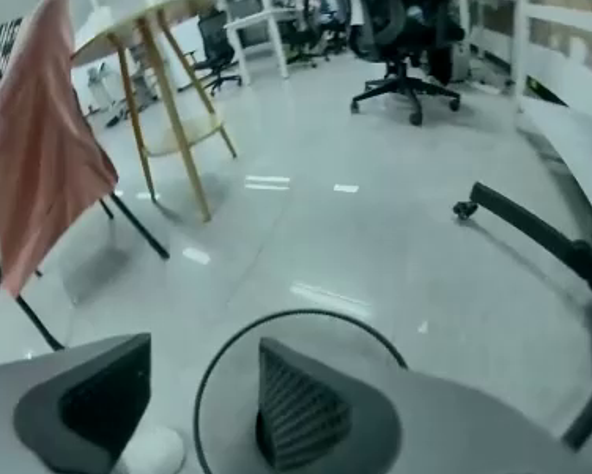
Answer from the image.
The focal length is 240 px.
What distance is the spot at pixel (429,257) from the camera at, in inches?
25.4 in.
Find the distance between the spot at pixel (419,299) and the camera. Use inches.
22.3 in.
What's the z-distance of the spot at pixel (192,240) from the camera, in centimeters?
80.2 cm.
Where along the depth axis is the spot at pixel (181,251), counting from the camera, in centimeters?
76.9 cm.
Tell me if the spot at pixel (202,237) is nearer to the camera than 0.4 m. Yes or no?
No.
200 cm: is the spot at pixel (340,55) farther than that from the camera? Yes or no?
Yes.
